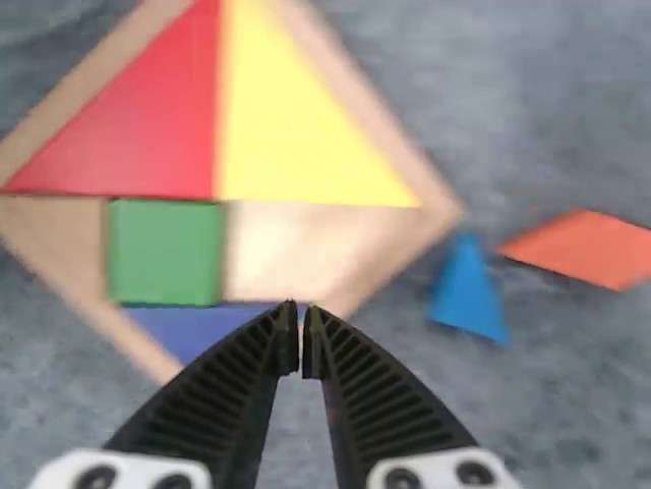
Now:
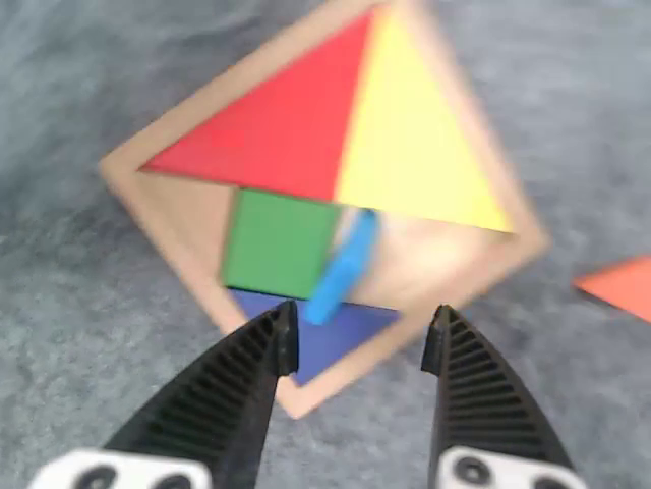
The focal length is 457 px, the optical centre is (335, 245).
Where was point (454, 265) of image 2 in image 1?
[364, 248]
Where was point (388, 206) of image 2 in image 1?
[277, 195]
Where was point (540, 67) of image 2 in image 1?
[431, 16]
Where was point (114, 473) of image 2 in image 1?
on the gripper
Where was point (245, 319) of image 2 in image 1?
[144, 334]
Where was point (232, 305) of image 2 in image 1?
[127, 322]
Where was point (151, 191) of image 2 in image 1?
[15, 214]
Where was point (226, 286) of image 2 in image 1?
[118, 304]
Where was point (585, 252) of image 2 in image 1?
[508, 215]
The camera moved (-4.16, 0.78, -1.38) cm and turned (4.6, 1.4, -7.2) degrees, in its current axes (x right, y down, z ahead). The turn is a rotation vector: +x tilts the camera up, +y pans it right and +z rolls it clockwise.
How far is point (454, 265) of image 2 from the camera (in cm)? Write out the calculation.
In image 1: (364, 248)
Lens distortion: small
Without the rotation = (364, 248) rotated by (-4.6, -1.4, 7.2) degrees = (350, 288)
Shift in x = 350 - 454 = -104 px
Pixels from centre = 350 - 335 = 15 px
Depth = (focal length * move right - pixels from centre * move ahead) / shift = (457 * (-4.16) - 15 * (-1.38)) / (-104) = (-1901.12 - (-20.7)) / (-104) = -1880.42 / (-104) = 18.1 cm
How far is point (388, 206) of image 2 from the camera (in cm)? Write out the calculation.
In image 1: (277, 195)
Lens distortion: small
Without the rotation = (277, 195) rotated by (-4.6, -1.4, 7.2) degrees = (270, 224)
Shift in x = 270 - 388 = -118 px
Pixels from centre = 270 - 335 = -65 px
Depth = (focal length * move right - pixels from centre * move ahead) / shift = (457 * (-4.16) - (-65) * (-1.38)) / (-118) = (-1901.12 - 89.7) / (-118) = -1990.82 / (-118) = 16.9 cm
